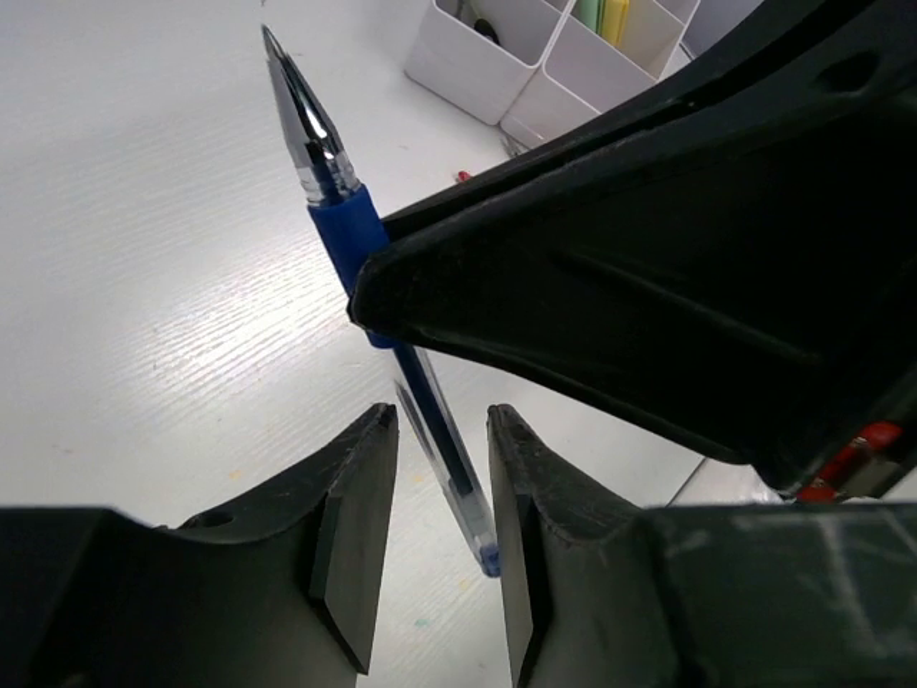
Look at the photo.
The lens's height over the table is 344 millimeters.
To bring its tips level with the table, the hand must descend 209 millimeters.
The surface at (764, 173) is 299 millimeters above the table.
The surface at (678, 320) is 277 millimeters above the table.
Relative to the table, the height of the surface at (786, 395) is 280 millimeters.
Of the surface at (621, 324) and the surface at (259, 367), the surface at (621, 324) is higher.
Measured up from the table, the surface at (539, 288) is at 269 millimeters.
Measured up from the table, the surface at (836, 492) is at 278 millimeters.
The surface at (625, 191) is 287 millimeters above the table.
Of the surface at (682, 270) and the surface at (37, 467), the surface at (37, 467) is lower.
